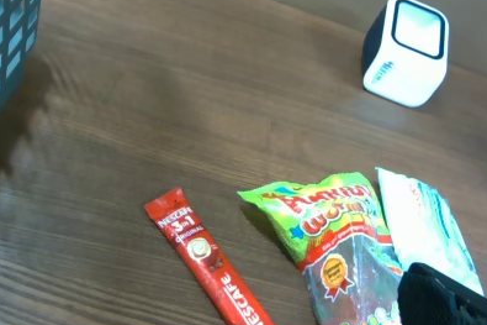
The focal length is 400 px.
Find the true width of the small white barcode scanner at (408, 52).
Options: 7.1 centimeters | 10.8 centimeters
10.8 centimeters
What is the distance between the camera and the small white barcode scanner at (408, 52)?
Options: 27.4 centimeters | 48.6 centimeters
48.6 centimeters
